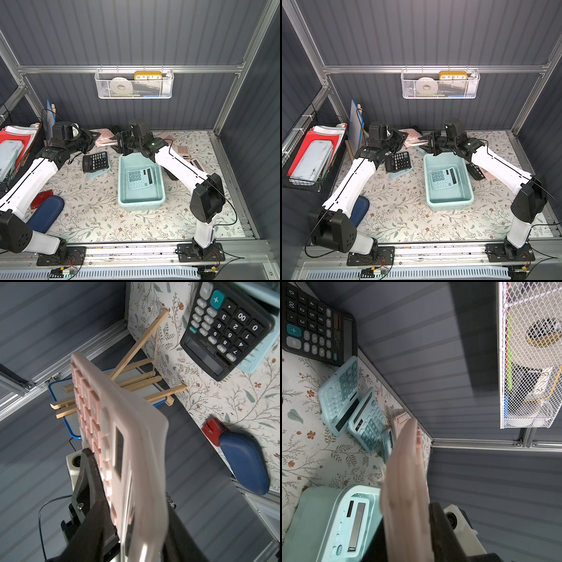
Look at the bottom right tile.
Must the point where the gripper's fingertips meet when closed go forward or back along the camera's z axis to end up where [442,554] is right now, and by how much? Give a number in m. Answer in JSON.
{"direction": "back", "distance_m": 0.034}

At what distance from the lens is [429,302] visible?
0.329 metres

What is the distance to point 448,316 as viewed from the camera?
34.8 centimetres

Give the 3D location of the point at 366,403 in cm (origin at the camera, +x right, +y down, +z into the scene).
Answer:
(-14.8, -4.5, 40.7)

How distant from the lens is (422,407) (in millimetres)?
679

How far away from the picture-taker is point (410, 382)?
1.805 ft

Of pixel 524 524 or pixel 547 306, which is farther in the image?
pixel 524 524

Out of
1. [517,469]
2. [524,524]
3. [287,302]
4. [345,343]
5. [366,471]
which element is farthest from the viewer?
[517,469]

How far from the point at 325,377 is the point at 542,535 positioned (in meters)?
0.869

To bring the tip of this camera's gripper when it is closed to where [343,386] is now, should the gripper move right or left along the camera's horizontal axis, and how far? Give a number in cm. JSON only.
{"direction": "left", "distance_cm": 15.4}

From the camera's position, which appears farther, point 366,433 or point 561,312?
point 366,433

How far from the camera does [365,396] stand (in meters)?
0.383

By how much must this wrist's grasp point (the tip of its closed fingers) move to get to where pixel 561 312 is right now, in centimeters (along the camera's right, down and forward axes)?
(17.1, -17.3, 10.4)

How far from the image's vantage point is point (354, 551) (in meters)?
0.349

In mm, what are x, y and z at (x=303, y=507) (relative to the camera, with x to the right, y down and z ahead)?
(-209, 142, 264)

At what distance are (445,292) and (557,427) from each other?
60.7cm

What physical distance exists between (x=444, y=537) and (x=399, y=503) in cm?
2.4

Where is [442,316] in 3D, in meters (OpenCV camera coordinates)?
(0.045, -0.216, 0.349)

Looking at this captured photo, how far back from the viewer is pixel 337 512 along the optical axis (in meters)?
0.209

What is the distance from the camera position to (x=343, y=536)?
335mm

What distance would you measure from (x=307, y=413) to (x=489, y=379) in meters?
0.476

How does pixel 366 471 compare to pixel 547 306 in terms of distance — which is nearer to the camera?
pixel 547 306

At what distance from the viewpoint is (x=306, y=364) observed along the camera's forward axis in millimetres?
305

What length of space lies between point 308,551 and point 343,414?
24.4 centimetres

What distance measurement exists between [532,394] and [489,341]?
150 mm

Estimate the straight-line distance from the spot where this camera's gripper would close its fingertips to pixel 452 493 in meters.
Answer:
0.775

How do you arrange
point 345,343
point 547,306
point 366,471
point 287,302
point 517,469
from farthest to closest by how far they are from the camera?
point 517,469
point 366,471
point 345,343
point 287,302
point 547,306
